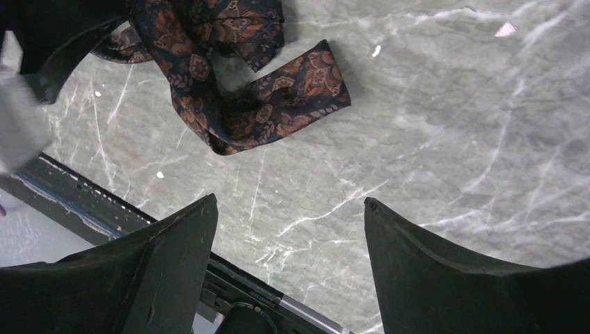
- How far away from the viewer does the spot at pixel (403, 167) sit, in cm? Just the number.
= 23.4
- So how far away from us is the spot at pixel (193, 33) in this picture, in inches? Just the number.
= 8.7
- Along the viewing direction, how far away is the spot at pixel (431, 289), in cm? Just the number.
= 7.1
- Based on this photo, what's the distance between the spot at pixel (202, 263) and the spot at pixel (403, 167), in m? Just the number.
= 0.166
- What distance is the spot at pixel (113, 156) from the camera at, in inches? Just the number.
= 14.0
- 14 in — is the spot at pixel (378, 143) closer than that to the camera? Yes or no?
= yes
